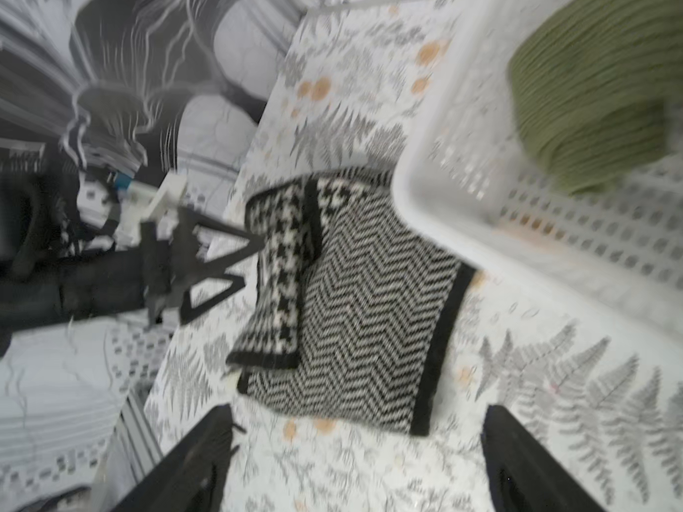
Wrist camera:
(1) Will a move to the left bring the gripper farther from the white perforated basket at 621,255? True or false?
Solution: True.
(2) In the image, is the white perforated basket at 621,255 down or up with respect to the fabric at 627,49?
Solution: Down.
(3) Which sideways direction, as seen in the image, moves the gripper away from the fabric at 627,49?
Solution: Left.
